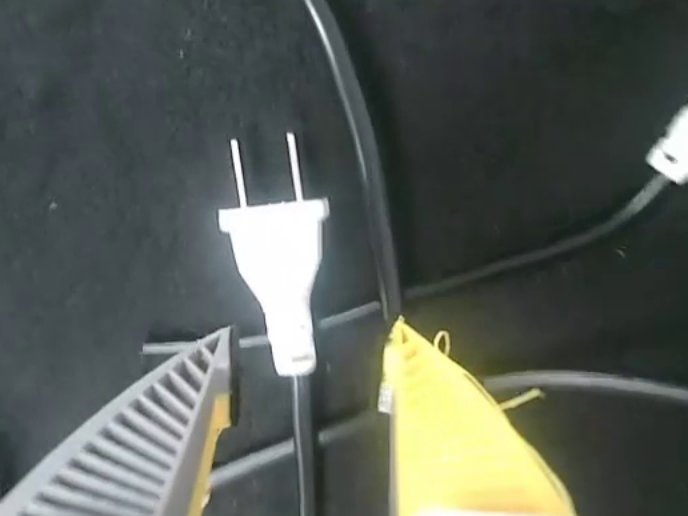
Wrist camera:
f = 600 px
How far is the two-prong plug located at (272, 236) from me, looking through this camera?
Looks like 0.132 m.

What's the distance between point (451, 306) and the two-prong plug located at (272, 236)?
Around 0.044 m.

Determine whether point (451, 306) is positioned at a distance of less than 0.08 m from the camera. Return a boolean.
false

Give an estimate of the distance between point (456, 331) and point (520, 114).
I get 0.050 m.

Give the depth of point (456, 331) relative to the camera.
Close to 0.142 m.

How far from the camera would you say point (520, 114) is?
0.134 m.

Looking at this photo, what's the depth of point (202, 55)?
Depth: 0.133 m.

